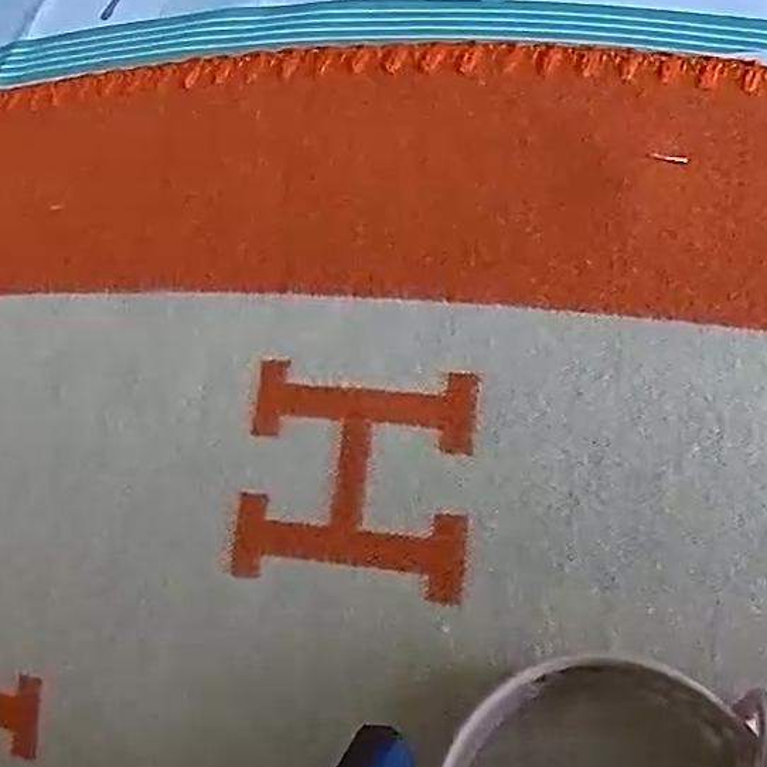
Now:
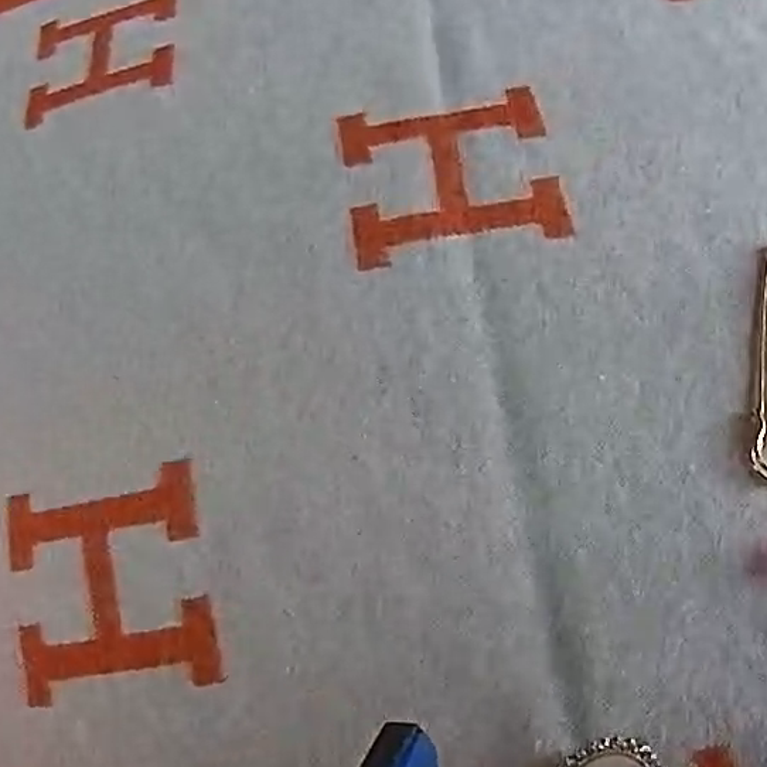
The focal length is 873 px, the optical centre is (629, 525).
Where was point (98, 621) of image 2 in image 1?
out of view
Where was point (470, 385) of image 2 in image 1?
out of view
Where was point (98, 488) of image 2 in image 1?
out of view
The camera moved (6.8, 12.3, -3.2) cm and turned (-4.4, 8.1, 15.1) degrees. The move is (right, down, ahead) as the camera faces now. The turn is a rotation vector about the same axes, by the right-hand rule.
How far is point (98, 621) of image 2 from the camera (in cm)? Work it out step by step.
In image 1: out of view, so can't triangulate
Estimated depth ≈ 14.5 cm
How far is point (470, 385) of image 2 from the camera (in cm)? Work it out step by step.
In image 1: out of view, so can't triangulate
Estimated depth ≈ 16.2 cm
